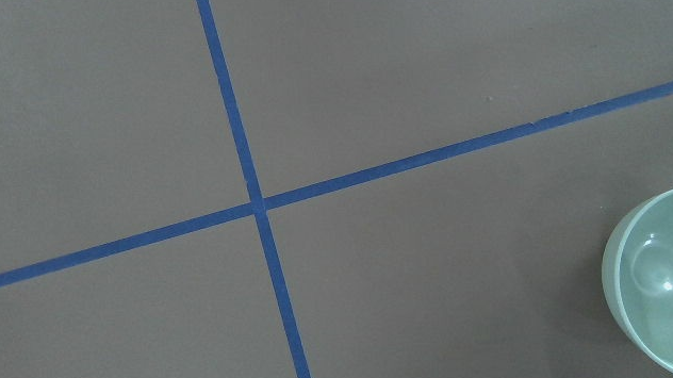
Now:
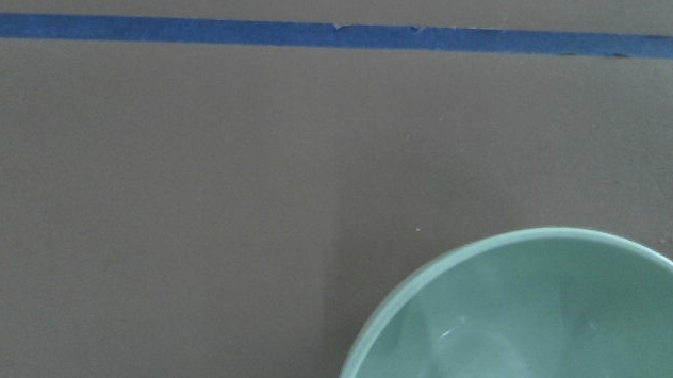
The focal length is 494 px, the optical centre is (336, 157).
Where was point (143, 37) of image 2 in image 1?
[447, 156]
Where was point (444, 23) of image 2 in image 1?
[581, 105]
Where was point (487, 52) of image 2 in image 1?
[605, 113]
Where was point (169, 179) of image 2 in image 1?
[481, 217]
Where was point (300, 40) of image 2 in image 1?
[518, 135]
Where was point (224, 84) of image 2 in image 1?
[490, 166]
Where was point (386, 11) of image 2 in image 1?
[552, 108]
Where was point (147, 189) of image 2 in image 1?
[473, 224]
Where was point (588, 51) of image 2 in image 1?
[653, 97]
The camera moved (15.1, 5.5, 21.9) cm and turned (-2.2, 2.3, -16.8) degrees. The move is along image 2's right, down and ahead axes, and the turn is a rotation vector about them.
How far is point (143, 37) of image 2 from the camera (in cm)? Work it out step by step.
In image 1: (447, 156)
Lens distortion: small
Without the rotation = (447, 156) rotated by (2.2, -2.3, 16.8) degrees = (425, 166)
Disparity in x = 425 − 143 = 282 px
Pixels from centre = 425 − 336 = 89 px
Depth = (focal length × move right − pixels from centre × move ahead) ÷ disparity = (494 × 15.1 − 89 × 21.9) ÷ 282 = (7459.4 − 1949.1) ÷ 282 = 5510.3 ÷ 282 = 19.5 cm
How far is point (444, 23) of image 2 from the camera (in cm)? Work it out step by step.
In image 1: (581, 105)
Lens distortion: small
Without the rotation = (581, 105) rotated by (2.2, -2.3, 16.8) degrees = (565, 156)
Disparity in y = 156 − 23 = 133 px
Pixels from centre = 156 − 157 = -1 px
Depth = (focal length × move down − pixels from centre × move ahead) ÷ disparity = (494 × 5.5 − (-1) × 21.9) ÷ 133 = (2717 − (-21.9)) ÷ 133 = 2738.9 ÷ 133 = 20.6 cm
